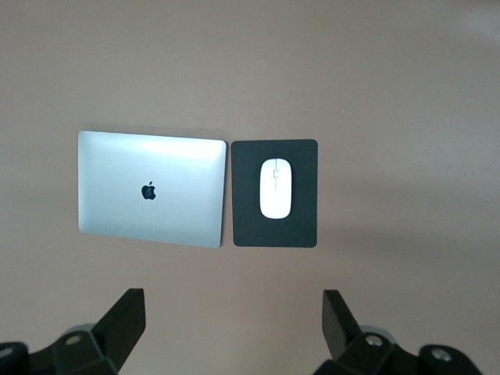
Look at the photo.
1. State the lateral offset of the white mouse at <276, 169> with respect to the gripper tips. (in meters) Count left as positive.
-0.055
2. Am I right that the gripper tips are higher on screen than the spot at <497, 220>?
no
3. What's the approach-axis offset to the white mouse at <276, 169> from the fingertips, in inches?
16.1
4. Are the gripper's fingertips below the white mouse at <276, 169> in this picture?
yes
